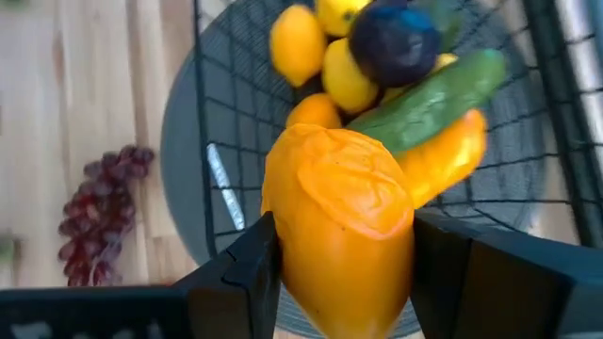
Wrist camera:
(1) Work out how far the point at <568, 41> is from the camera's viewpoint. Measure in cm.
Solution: 26.0 cm
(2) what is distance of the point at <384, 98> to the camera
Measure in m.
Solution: 0.247 m
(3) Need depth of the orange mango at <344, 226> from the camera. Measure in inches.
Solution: 3.1 in
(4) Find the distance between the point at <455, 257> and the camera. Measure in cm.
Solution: 6.7 cm
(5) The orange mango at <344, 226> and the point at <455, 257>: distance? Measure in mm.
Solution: 27 mm
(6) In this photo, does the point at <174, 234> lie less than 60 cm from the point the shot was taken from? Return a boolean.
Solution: True
